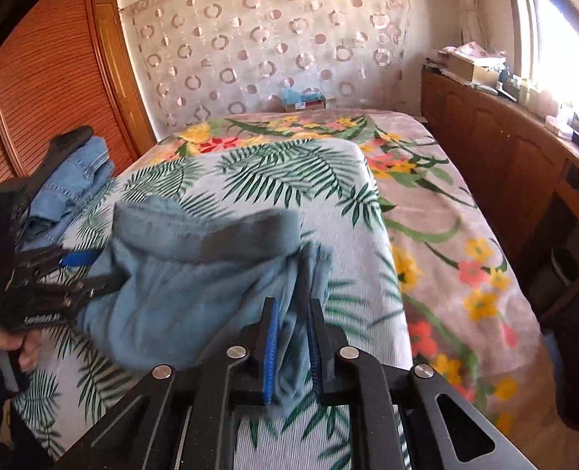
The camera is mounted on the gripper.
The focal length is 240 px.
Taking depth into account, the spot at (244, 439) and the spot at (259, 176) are twenty-seven centimetres apart.
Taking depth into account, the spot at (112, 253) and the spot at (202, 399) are nineteen centimetres apart.
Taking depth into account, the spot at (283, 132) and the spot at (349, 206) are ninety-six centimetres apart.
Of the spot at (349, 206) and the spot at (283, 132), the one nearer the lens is the spot at (349, 206).
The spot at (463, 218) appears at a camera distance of fifty-four centimetres.
